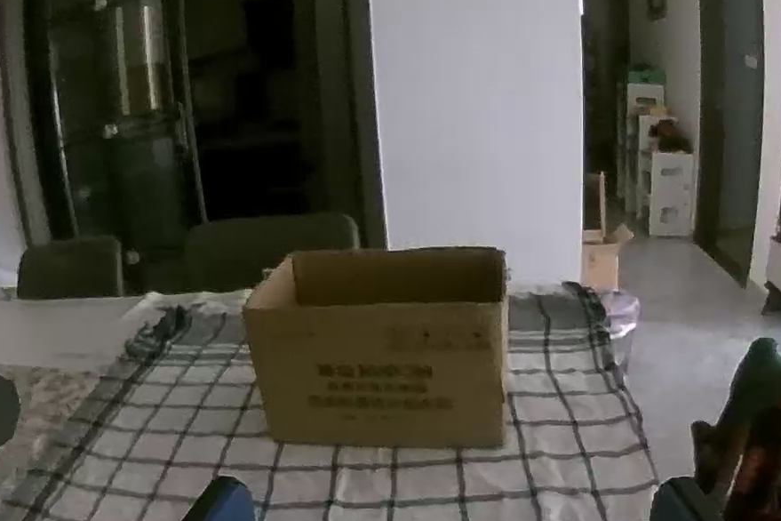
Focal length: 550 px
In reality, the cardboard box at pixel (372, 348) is 23 cm wide.
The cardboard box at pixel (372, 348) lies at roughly 46 cm from the camera.
